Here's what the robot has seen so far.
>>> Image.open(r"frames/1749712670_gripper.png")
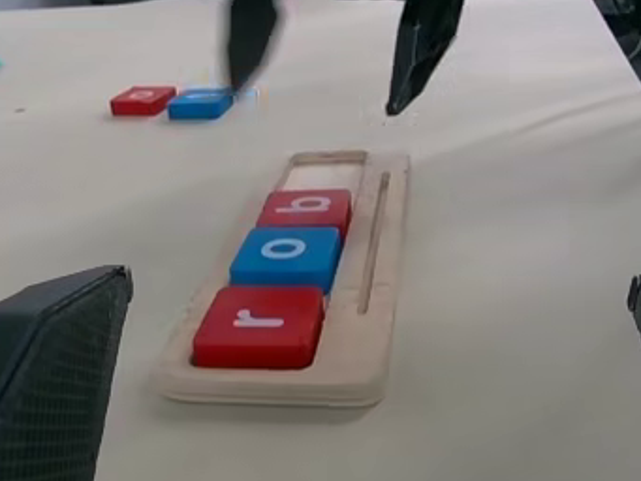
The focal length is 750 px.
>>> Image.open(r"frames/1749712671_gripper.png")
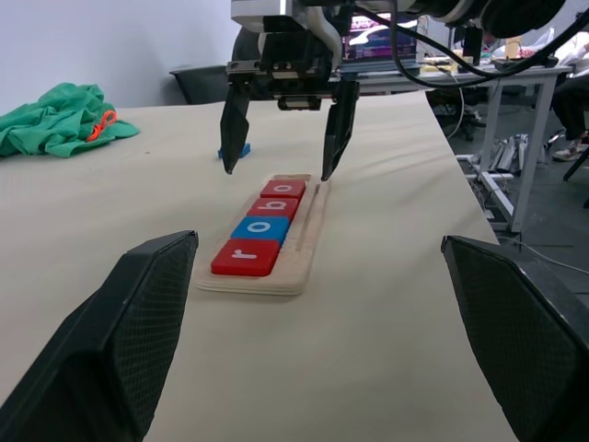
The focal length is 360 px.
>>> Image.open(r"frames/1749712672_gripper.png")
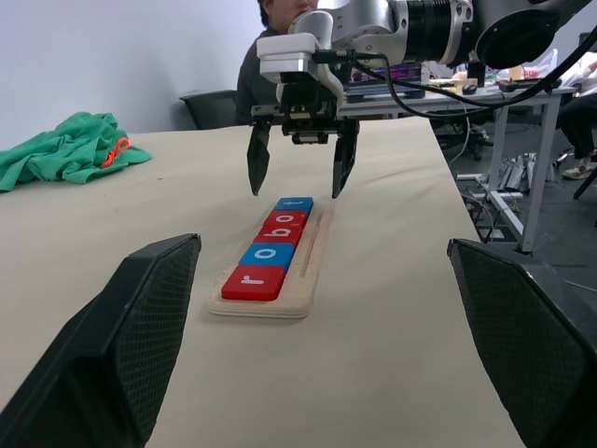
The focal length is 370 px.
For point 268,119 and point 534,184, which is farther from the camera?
Point 534,184.
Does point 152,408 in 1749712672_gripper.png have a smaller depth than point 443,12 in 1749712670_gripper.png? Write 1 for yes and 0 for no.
1
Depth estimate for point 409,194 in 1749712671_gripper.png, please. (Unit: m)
0.274 m.
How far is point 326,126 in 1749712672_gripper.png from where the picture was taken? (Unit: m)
0.326 m.
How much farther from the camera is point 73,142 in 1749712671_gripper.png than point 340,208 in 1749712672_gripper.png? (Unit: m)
0.167 m.
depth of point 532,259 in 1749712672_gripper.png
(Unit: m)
0.076 m.
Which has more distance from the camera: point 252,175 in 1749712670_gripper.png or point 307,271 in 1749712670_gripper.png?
Point 252,175 in 1749712670_gripper.png.
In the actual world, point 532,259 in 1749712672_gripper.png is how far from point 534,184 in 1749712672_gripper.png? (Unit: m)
1.524 m.
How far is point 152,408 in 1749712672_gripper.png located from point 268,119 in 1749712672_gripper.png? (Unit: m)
0.296 m.
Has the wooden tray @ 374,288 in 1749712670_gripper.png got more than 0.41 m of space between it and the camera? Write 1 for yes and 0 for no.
0
